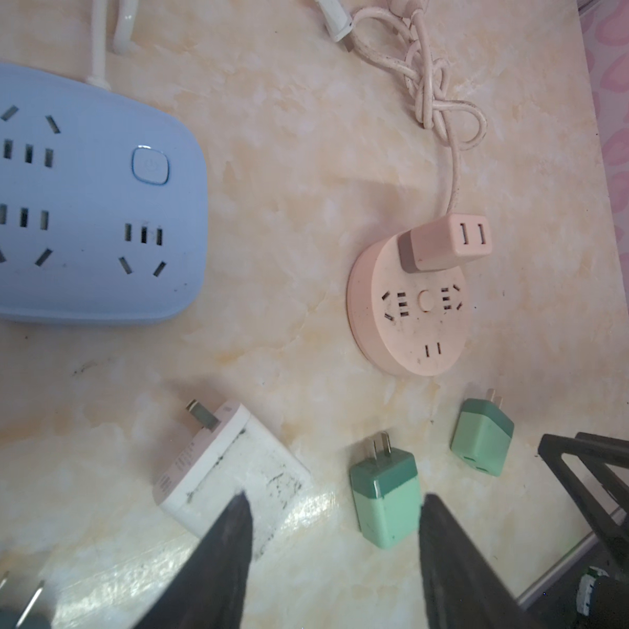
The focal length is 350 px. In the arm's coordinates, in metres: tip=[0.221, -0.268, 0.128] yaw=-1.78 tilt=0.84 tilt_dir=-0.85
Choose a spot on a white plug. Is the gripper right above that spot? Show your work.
White plug: at (225, 468)
Where the gripper would land: (232, 456)
Gap right in the image ≈ -0.003 m
Gap up in the image ≈ -0.005 m
Image right, in the arm's axes = (cos(yaw), sin(yaw)) = (cos(-1.78), sin(-1.78)) = (-0.208, -0.978)
Image up, in the arm's axes = (-sin(yaw), cos(yaw)) = (0.978, -0.208)
Move = gap right * image right + gap up * image up = -0.003 * (-0.208, -0.978) + (-0.005) * (0.978, -0.208) = (-0.004, 0.004) m
Goal = tip + move = (0.221, -0.268) + (-0.004, 0.004) = (0.217, -0.264) m
Distance to move = sqrt((-0.004)^2 + 0.004^2) = 0.006 m
Lined up (within 0.02 m)? 0.006 < 0.02, so yes
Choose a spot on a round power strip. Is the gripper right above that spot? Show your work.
Round power strip: at (410, 321)
Where the gripper would land: (232, 456)
Gap right in the image ≈ 0.120 m
Gap up in the image ≈ 0.070 m
Image right, in the arm's axes = (cos(yaw), sin(yaw)) = (cos(-1.78), sin(-1.78)) = (-0.208, -0.978)
Image up, in the arm's axes = (-sin(yaw), cos(yaw)) = (0.978, -0.208)
Move = gap right * image right + gap up * image up = 0.120 * (-0.208, -0.978) + 0.070 * (0.978, -0.208) = (0.044, -0.132) m
Goal = tip + move = (0.221, -0.268) + (0.044, -0.132) = (0.265, -0.400) m
Distance to move = sqrt(0.044^2 + (-0.132)^2) = 0.139 m
Lined up (within 0.02 m)? 0.139 >= 0.02, so no
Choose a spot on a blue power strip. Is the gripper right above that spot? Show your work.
Blue power strip: at (61, 201)
Where the gripper would land: (232, 456)
Gap right in the image ≈ -0.076 m
Gap up in the image ≈ 0.101 m
Image right, in the arm's axes = (cos(yaw), sin(yaw)) = (cos(-1.78), sin(-1.78)) = (-0.208, -0.978)
Image up, in the arm's axes = (-sin(yaw), cos(yaw)) = (0.978, -0.208)
Move = gap right * image right + gap up * image up = -0.076 * (-0.208, -0.978) + 0.101 * (0.978, -0.208) = (0.115, 0.053) m
Goal = tip + move = (0.221, -0.268) + (0.115, 0.053) = (0.336, -0.215) m
Distance to move = sqrt(0.115^2 + 0.053^2) = 0.127 m
Lined up (within 0.02 m)? 0.127 >= 0.02, so no
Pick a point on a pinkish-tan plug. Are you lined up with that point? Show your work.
Pinkish-tan plug: at (447, 242)
Where the gripper would land: (232, 456)
Gap right in the image ≈ 0.112 m
Gap up in the image ≈ 0.110 m
Image right, in the arm's axes = (cos(yaw), sin(yaw)) = (cos(-1.78), sin(-1.78)) = (-0.208, -0.978)
Image up, in the arm's axes = (-sin(yaw), cos(yaw)) = (0.978, -0.208)
Move = gap right * image right + gap up * image up = 0.112 * (-0.208, -0.978) + 0.110 * (0.978, -0.208) = (0.084, -0.132) m
Goal = tip + move = (0.221, -0.268) + (0.084, -0.132) = (0.305, -0.400) m
Distance to move = sqrt(0.084^2 + (-0.132)^2) = 0.156 m
Lined up (within 0.02 m)? 0.156 >= 0.02, so no
